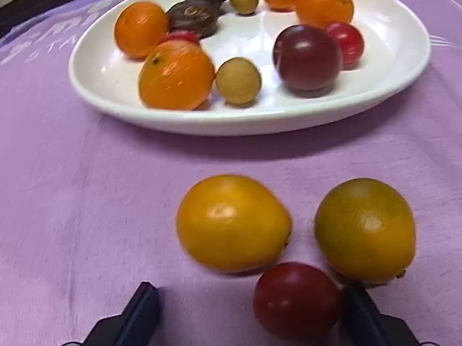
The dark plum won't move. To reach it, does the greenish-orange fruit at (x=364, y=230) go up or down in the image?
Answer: Up.
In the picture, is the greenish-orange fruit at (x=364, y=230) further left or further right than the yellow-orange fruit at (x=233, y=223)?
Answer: Right.
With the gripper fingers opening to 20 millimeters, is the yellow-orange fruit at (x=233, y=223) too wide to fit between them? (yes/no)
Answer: Yes.
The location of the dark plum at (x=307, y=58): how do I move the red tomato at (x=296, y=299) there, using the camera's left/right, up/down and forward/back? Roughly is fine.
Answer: Right: 15 millimeters, up: 108 millimeters and forward: 53 millimeters.
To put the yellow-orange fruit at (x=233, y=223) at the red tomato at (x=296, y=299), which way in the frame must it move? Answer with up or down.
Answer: Down.
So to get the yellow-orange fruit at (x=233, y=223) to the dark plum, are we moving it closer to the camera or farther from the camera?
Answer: Farther.
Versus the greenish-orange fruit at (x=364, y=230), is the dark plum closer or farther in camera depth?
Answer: Farther.
